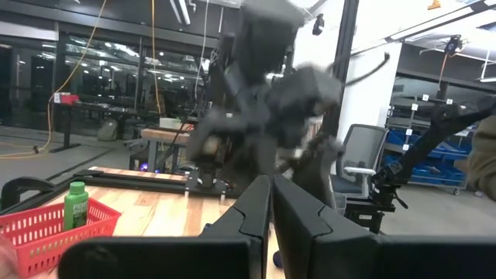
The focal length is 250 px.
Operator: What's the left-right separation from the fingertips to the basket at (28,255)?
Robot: 0.314 meters to the left, more or less.
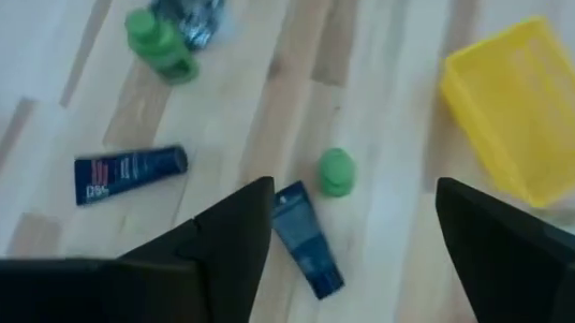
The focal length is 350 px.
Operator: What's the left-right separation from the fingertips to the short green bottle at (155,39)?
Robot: 0.141 meters to the left, more or less.
